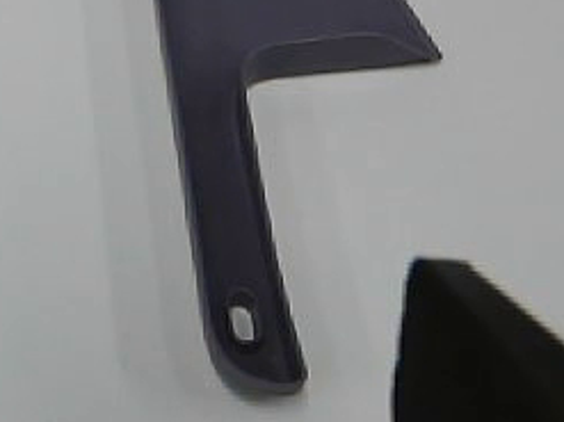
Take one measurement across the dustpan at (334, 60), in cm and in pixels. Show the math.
Real size ≈ 11.6 cm
Edges: (166, 86), (435, 46)
Size in the image = √((435 - 166)² + (86 - 46)²) = 272 px
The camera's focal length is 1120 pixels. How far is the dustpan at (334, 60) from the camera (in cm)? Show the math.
Distance = focal length × real size / size in the image = 1120 × 11.6 / 272 = 47.8 cm
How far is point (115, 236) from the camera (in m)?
0.421
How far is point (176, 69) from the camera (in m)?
0.460
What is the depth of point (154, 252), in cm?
41.7
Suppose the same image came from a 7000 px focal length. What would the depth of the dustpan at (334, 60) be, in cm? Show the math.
Distance = focal length × real size / size in the image = 7000 × 11.6 / 272 = 298.5 cm
